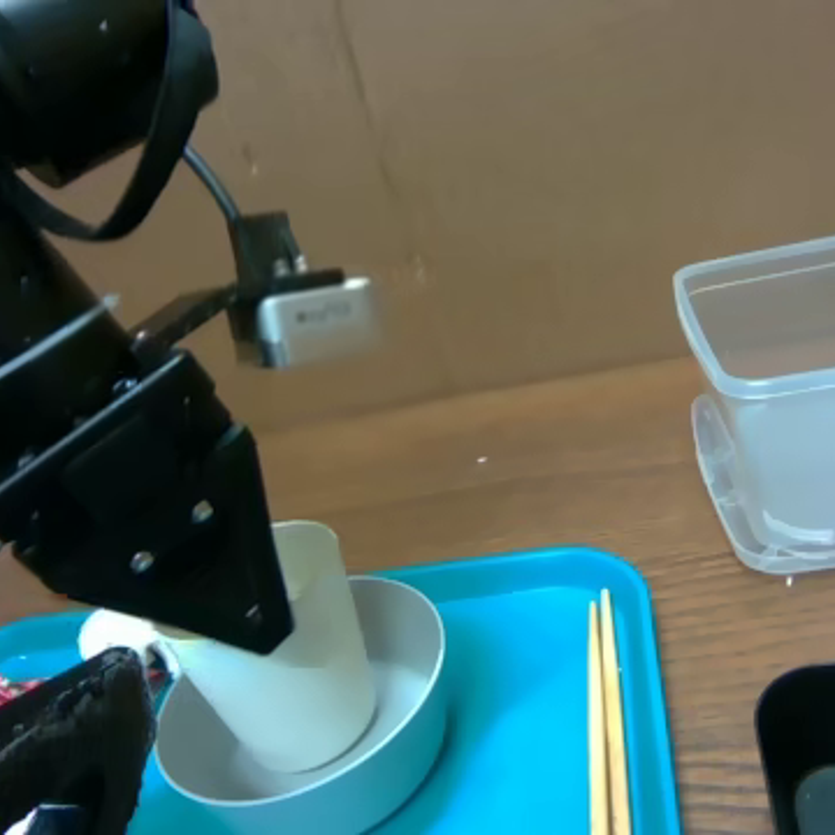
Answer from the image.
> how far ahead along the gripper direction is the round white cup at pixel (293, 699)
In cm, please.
15 centimetres.
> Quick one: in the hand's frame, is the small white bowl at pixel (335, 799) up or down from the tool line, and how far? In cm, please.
Down 17 centimetres.
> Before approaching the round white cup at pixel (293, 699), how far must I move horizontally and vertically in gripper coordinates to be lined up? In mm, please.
Left 84 millimetres; down 151 millimetres.
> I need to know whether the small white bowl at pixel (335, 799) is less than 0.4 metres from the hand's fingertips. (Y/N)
Y.
